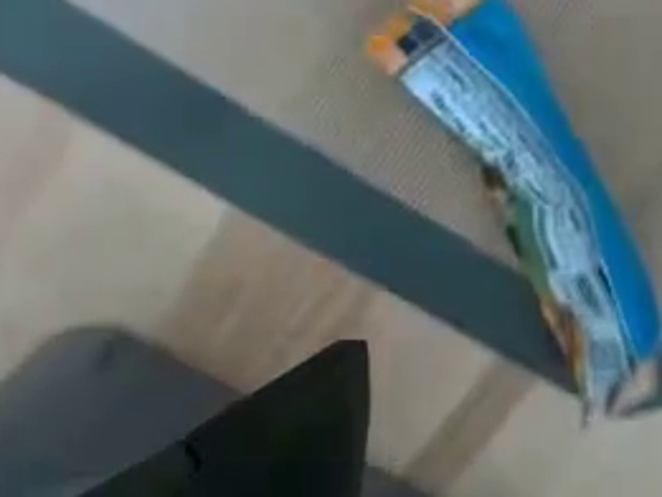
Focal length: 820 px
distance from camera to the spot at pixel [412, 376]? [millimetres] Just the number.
253
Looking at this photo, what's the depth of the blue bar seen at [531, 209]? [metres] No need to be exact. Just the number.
0.21
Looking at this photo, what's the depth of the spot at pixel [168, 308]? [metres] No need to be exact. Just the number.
0.25
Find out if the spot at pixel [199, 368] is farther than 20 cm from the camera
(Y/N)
Y
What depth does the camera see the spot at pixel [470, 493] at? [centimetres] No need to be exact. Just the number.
27
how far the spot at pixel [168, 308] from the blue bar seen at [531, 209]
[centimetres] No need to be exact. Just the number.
11
